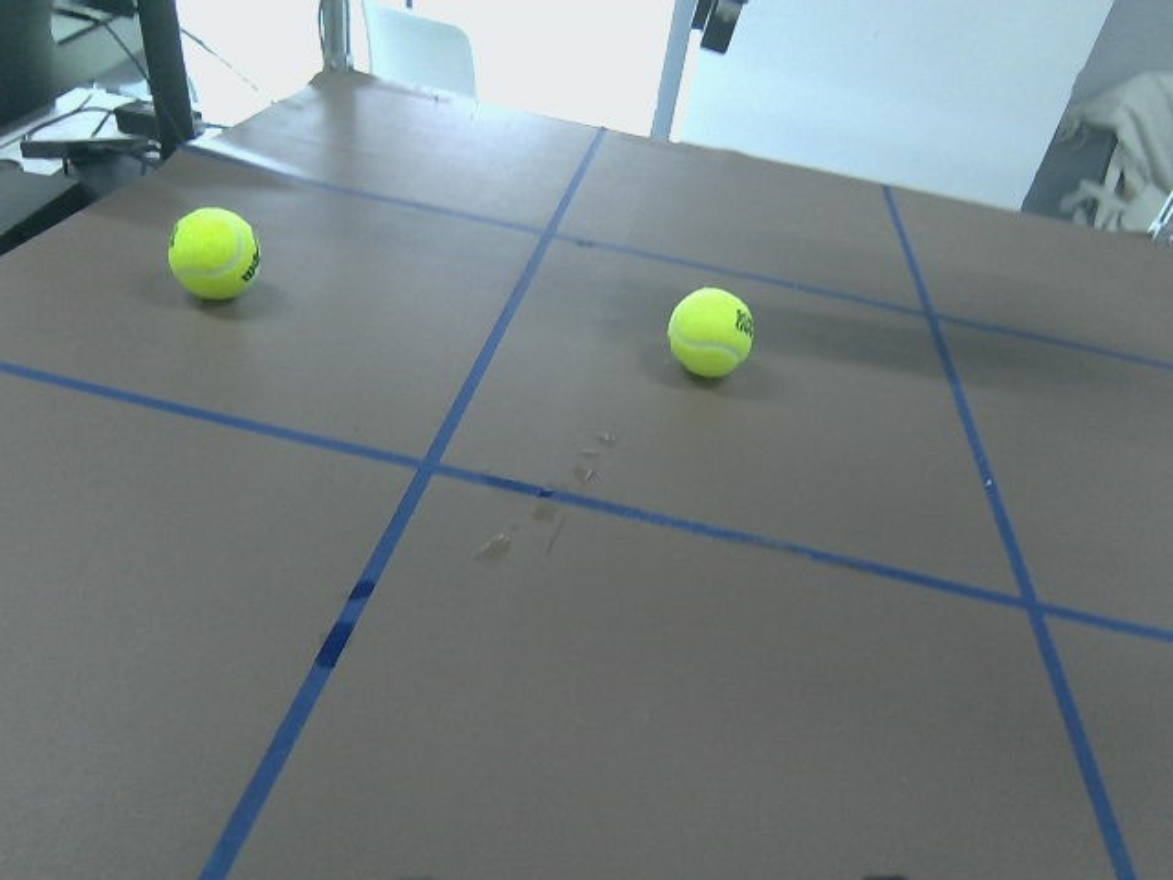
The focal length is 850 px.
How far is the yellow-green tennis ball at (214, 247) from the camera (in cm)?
65.4
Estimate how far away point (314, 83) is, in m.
1.156
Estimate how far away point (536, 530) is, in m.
0.527
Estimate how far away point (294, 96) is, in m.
1.101
